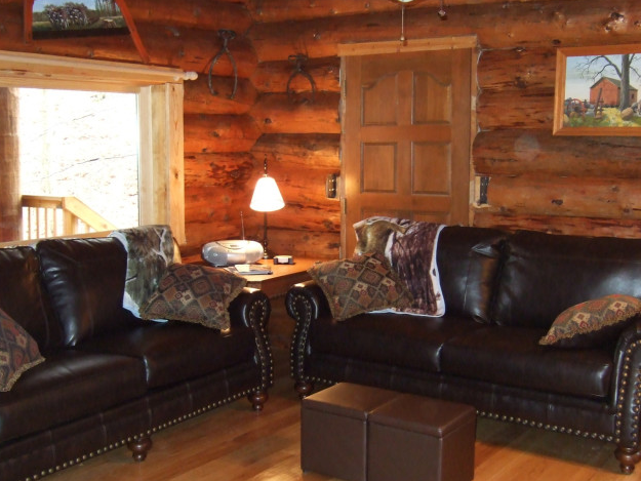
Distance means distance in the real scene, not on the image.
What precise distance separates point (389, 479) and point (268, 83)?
141 inches

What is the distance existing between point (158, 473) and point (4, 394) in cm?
81

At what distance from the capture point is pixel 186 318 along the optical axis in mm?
4395

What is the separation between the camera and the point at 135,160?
222 inches

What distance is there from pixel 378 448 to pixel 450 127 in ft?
8.54

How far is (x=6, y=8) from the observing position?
446 centimetres

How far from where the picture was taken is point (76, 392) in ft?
11.8

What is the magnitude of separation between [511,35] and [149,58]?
7.27ft

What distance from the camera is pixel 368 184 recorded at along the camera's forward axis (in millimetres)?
5919

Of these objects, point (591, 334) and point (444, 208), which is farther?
point (444, 208)

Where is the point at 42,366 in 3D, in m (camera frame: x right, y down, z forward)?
(-1.19, 0.54, 3.64)

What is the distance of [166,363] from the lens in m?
4.02

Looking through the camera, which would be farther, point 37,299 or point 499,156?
point 499,156

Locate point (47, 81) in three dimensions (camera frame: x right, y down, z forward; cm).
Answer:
(-158, -92, 492)

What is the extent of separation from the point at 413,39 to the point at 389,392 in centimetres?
267

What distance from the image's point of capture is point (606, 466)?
13.0ft

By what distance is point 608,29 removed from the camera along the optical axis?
16.1ft

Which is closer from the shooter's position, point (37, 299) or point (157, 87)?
point (37, 299)

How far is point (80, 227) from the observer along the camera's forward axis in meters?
5.31

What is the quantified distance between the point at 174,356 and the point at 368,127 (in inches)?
96.7

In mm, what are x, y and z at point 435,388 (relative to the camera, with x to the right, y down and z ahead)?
(578, 744, 4361)
